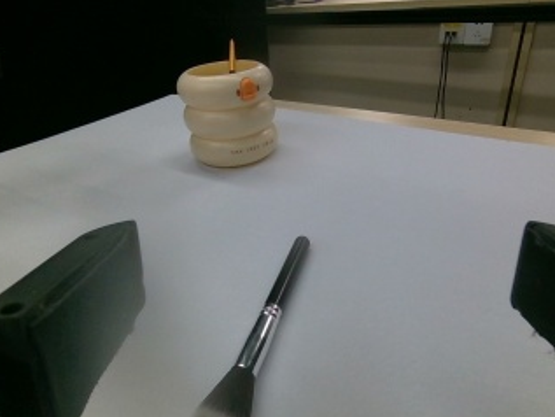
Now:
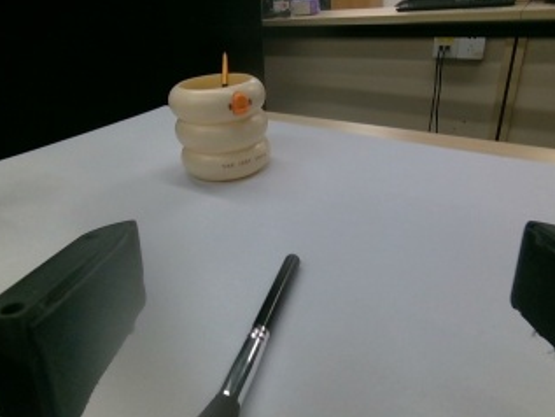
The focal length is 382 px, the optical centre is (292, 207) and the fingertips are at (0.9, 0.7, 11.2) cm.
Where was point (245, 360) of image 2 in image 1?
[258, 335]
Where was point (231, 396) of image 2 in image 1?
[247, 368]
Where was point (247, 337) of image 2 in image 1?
[260, 314]
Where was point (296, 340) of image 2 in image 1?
[306, 320]
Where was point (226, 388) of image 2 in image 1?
[241, 361]
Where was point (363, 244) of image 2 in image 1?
[370, 227]
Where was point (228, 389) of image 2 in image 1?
[243, 363]
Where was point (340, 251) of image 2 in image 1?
[348, 233]
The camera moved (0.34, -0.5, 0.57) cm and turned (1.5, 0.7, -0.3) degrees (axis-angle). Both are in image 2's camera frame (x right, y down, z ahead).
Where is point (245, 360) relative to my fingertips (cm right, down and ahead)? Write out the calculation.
In image 1: (258, 335)
Lens distortion: small
Without the rotation = (258, 335) rotated by (-1.5, -0.7, 0.3) degrees = (252, 346)
Shift in y = 346 − 360 = -14 px
Pixels from centre = 346 − 207 = 139 px
Depth = (focal length × move down − pixels from centre × move ahead) ÷ shift = (382 × (-0.5) − 139 × 0.57) ÷ (-14) = (-191 − 79.23) ÷ (-14) = -270.23 ÷ (-14) = 19.3 cm
Right of the camera = (x − centre x) × depth ÷ focal length = (245 − 292) × 19.3 ÷ 382 = -2.4 cm
Down from the camera = (y − centre y) × depth ÷ focal length = (360 − 207) × 19.3 ÷ 382 = 7.7 cm
From the fingertips = (right, down, depth) − fingertips = (-2.4, 7.7, 19.3) − (0.9, 0.7, 11.2) = (-3.3, 7.0, 8.1) cm
Would the fingertips close on that exact spot? no
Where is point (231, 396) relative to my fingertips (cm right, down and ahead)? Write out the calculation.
In image 1: (247, 368)
Lens distortion: small
Without the rotation = (247, 368) rotated by (-1.5, -0.7, 0.3) degrees = (241, 380)
Shift in y = 380 − 396 = -16 px
Pixels from centre = 380 − 207 = 173 px
Depth = (focal length × move down − pixels from centre × move ahead) ÷ shift = (382 × (-0.5) − 173 × 0.57) ÷ (-16) = (-191 − 98.61) ÷ (-16) = -289.61 ÷ (-16) = 18.1 cm
Right of the camera = (x − centre x) × depth ÷ focal length = (231 − 292) × 18.1 ÷ 382 = -2.9 cm
Down from the camera = (y − centre y) × depth ÷ focal length = (396 − 207) × 18.1 ÷ 382 = 9.0 cm
From the fingertips = (right, down, depth) − fingertips = (-2.9, 9.0, 18.1) − (0.9, 0.7, 11.2) = (-3.8, 8.3, 6.9) cm
Would the fingertips close on that exact spot? no
